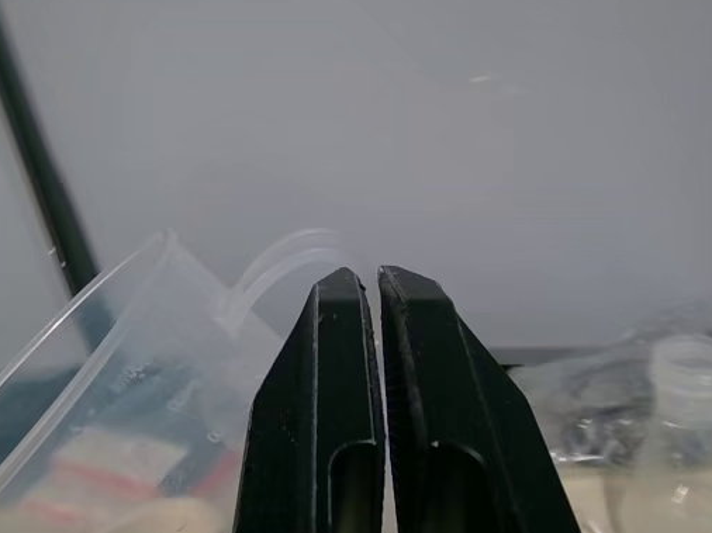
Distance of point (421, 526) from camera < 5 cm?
No.
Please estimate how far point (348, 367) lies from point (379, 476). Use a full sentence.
Point (348, 367) and point (379, 476) are 1.3 cm apart.
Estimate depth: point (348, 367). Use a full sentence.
The camera is separated from point (348, 367) by 6.7 cm.
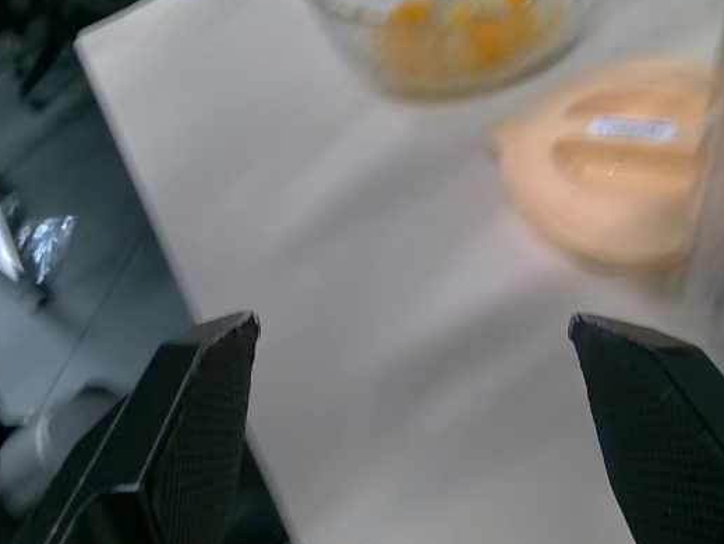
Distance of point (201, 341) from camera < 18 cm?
Yes.
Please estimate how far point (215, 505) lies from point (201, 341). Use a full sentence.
Point (215, 505) and point (201, 341) are 2.3 cm apart.
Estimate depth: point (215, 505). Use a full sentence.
The camera is separated from point (215, 505) by 7.5 cm.
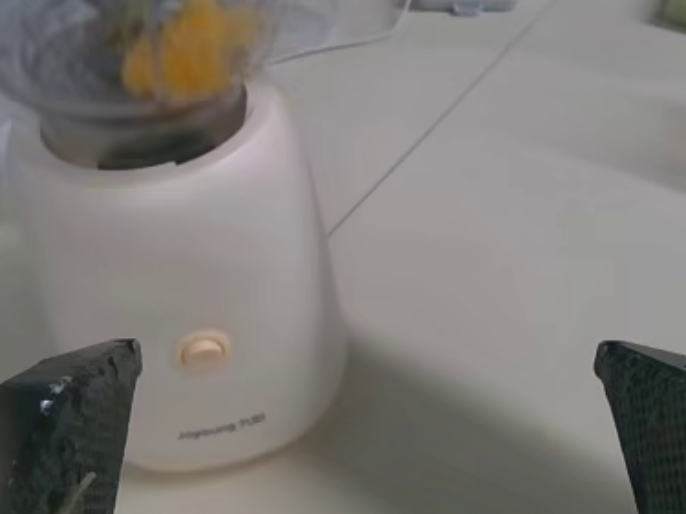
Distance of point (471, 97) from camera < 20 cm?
No.
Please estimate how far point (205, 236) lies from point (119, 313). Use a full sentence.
Point (205, 236) and point (119, 313) are 4.6 cm apart.
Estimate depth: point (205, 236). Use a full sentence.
The camera is separated from point (205, 236) by 25.4 cm.
